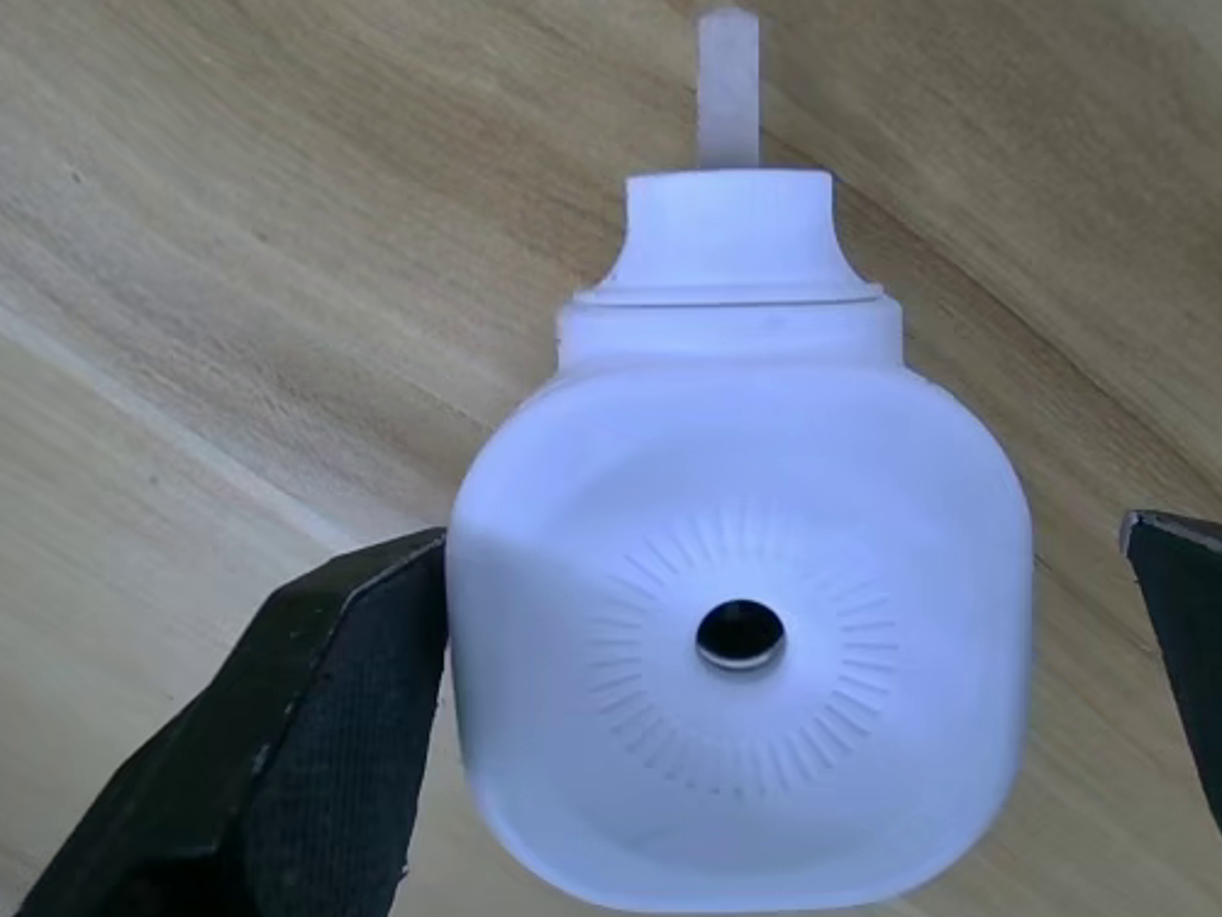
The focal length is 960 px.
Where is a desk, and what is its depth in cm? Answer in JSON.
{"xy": [1211, 186], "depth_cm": 11.8}
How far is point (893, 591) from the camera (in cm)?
8.6
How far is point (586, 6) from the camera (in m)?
0.111
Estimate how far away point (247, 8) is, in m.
0.109
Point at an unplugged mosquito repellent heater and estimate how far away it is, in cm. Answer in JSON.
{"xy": [742, 637], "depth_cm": 9.0}
